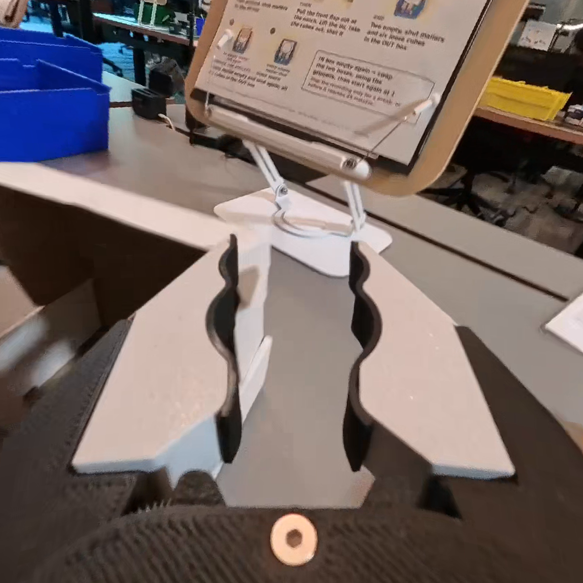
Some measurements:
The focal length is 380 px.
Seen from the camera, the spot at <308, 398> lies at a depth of 30.9 cm.
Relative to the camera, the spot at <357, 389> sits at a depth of 7.8 cm.
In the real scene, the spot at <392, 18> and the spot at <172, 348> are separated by 39.1 cm, point to point.
